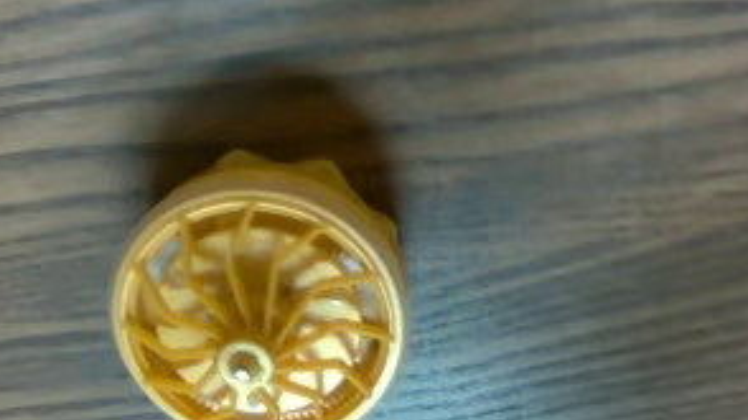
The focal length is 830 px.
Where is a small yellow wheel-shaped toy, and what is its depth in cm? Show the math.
Location: (260, 276)
Edges: (113, 300), (405, 300)
Size in the image = 405 - 113 = 292 px
Physical size: about 4.9 cm
Distance = focal length * physical size / size in the image = 830 * 4.9 / 292 = 13.9 cm
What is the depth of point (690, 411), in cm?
17.5
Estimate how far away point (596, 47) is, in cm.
14.3
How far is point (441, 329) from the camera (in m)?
0.17
